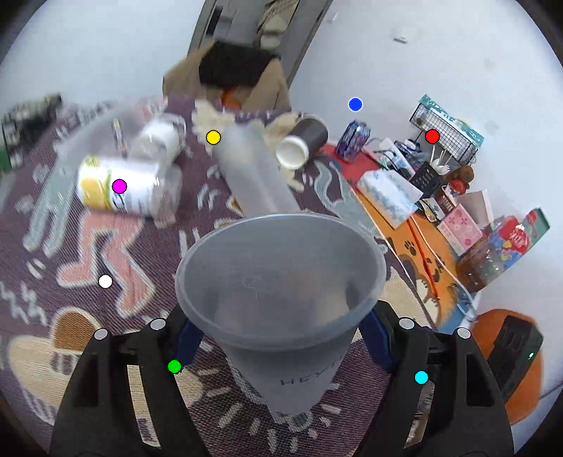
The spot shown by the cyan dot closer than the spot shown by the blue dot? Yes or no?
yes
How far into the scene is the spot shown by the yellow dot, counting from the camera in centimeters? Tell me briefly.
It's about 39.2 cm away.
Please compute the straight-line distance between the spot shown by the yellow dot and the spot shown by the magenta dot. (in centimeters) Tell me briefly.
Best guess: 25.2 cm.
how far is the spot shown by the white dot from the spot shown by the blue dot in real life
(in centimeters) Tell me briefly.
Somewhere around 133.3 cm.
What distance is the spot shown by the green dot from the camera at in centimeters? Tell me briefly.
That's 6.0 cm.
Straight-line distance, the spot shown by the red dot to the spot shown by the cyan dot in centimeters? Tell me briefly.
I get 82.4 cm.
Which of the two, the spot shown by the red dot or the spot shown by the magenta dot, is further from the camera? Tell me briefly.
The spot shown by the red dot.
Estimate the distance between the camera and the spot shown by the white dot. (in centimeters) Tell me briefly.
Depth: 16.2 cm.
